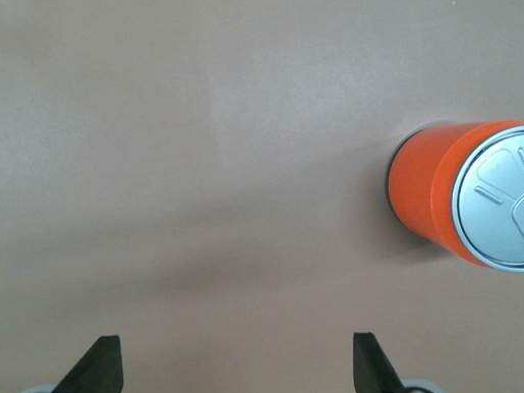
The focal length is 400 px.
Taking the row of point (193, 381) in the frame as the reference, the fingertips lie above it.
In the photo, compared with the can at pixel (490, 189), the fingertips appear lower.
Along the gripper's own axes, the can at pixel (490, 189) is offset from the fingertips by 0.265 m right, 0.035 m up and 0.274 m forward.
